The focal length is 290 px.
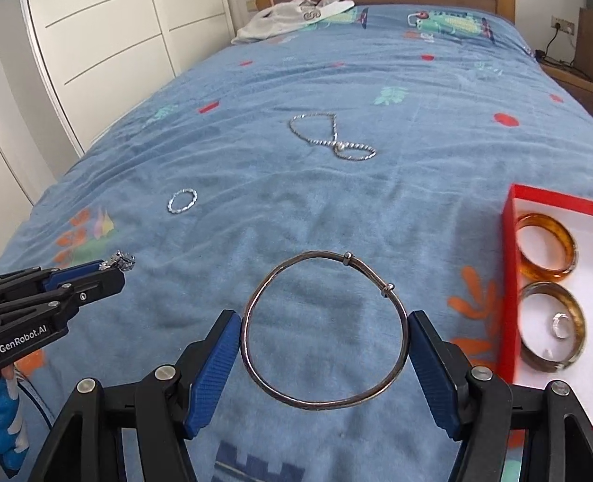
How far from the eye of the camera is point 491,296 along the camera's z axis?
0.178 m

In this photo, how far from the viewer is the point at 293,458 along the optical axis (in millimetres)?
145

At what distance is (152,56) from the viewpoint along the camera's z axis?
3.769ft

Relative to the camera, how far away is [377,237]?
0.237 m

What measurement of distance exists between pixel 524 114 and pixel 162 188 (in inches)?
23.11

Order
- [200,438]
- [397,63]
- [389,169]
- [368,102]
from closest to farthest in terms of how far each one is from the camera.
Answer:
[200,438], [389,169], [368,102], [397,63]

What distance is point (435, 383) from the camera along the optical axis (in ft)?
0.240

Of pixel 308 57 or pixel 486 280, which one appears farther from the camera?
pixel 308 57

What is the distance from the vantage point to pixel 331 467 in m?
0.136

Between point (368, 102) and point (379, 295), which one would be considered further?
point (368, 102)

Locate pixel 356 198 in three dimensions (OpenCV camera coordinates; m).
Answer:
(0.057, -0.041, 0.272)

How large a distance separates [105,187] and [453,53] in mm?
923

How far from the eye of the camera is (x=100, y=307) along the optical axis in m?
0.261

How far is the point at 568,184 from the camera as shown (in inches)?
8.88

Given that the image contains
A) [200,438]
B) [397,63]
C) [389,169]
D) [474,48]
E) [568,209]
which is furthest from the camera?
[474,48]

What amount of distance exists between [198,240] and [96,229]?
20.3 centimetres

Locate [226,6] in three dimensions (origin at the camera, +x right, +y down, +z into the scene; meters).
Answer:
(-0.532, -1.616, 1.504)

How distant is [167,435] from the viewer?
0.172ft

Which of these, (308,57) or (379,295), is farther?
(308,57)

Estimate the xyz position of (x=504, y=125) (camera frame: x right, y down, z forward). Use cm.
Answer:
(30.8, -17.6, 32.9)

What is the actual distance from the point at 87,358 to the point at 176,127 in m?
0.414

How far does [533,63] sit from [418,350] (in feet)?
4.021

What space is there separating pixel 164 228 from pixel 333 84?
1.324ft
